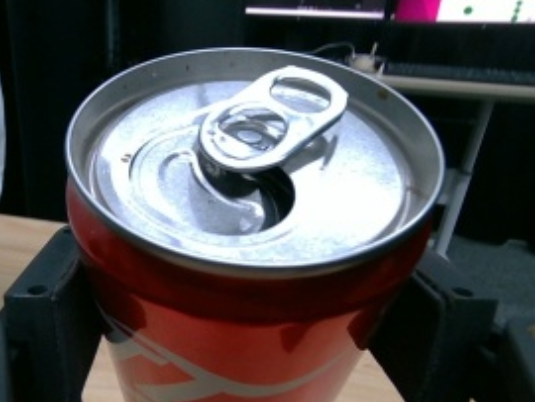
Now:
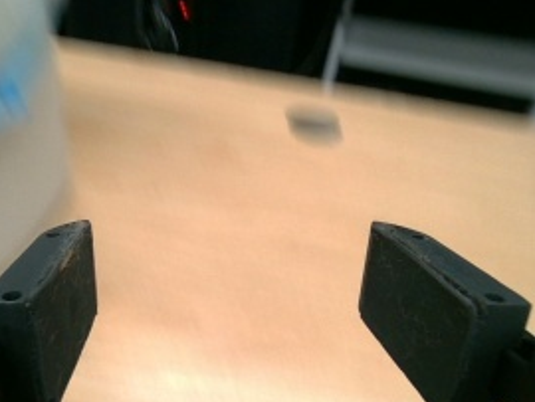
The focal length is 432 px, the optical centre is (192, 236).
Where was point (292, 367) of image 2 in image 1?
out of view
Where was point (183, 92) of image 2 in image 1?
hidden
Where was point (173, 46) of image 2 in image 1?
hidden
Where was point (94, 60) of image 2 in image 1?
[39, 236]
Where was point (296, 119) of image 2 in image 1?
hidden
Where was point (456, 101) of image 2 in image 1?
hidden
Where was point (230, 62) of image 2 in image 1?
hidden
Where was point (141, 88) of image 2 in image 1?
hidden
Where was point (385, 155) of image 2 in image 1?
hidden
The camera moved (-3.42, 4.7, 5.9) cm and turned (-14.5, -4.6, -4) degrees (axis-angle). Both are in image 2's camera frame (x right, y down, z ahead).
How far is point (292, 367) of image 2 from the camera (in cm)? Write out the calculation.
Same point in image 1: out of view, so can't triangulate
Depth by eye ≈ 20.1 cm
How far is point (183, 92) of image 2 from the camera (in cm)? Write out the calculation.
Same point in image 1: hidden, so can't triangulate
Depth by eye ≈ 42.1 cm
